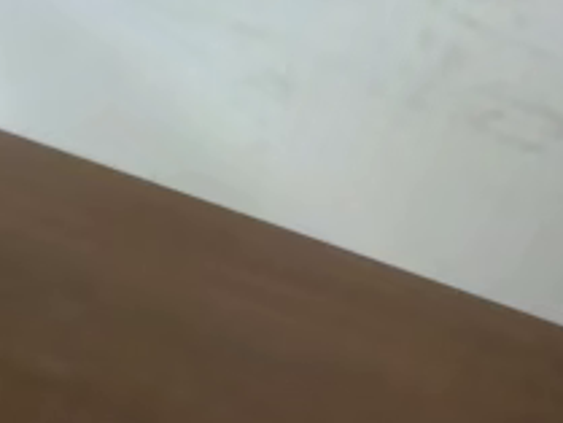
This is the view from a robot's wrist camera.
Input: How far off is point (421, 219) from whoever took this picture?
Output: About 0.627 meters.
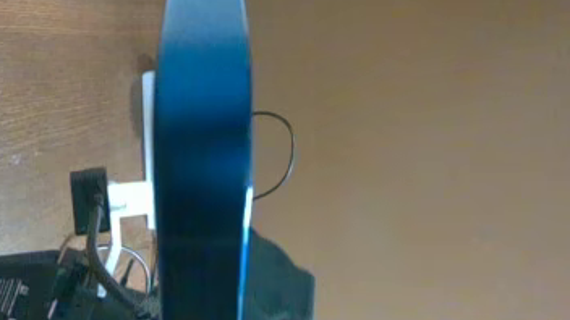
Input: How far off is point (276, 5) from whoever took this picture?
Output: About 1.001 meters.
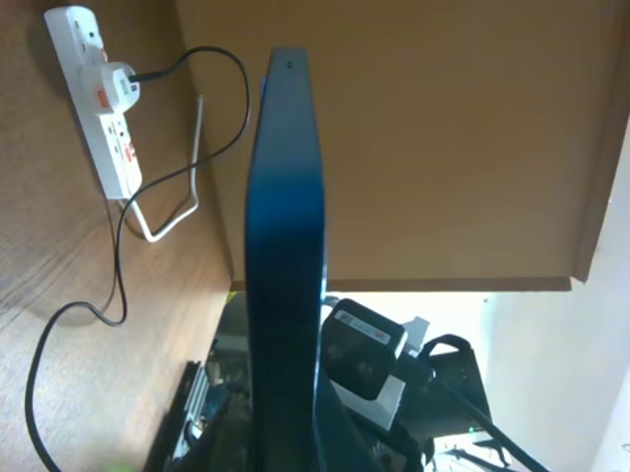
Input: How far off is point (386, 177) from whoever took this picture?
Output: About 0.865 meters.
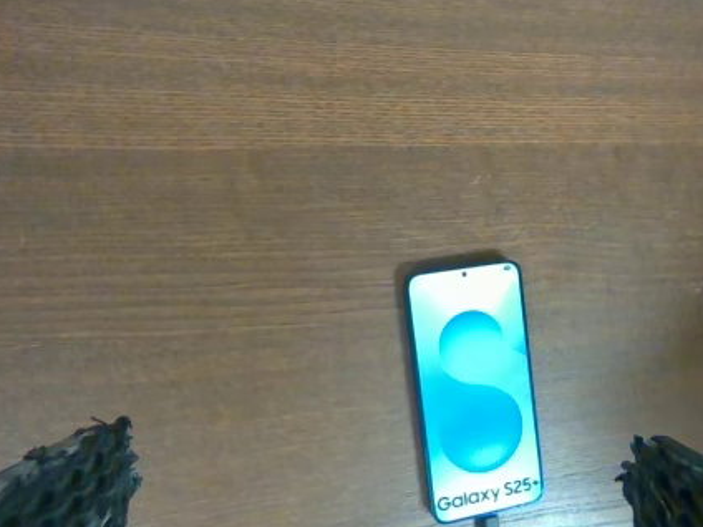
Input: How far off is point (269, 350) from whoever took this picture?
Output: About 0.317 meters.
